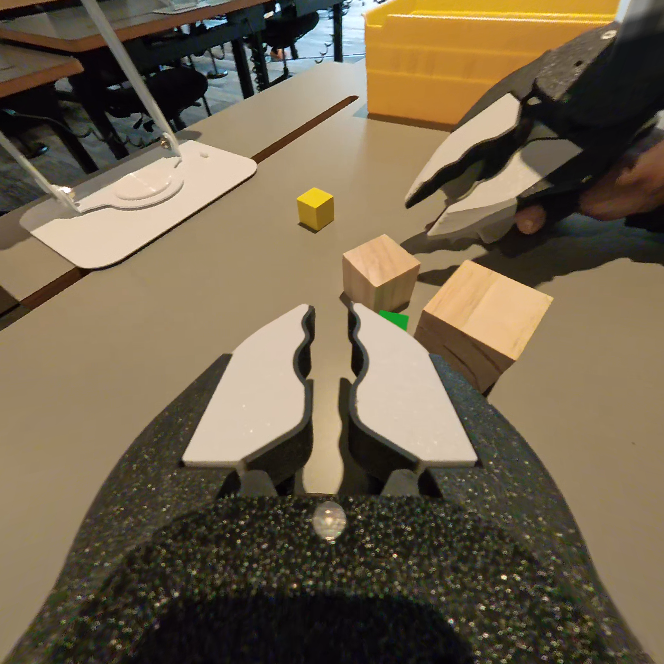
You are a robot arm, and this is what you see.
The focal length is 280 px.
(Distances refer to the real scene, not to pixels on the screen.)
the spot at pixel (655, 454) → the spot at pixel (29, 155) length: 142 inches
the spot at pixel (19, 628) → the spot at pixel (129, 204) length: 13 inches
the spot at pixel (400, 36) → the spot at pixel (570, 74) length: 11 inches
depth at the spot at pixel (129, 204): 12 inches
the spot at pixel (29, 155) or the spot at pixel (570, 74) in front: the spot at pixel (570, 74)
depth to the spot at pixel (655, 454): 6 inches
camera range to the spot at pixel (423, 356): 4 inches
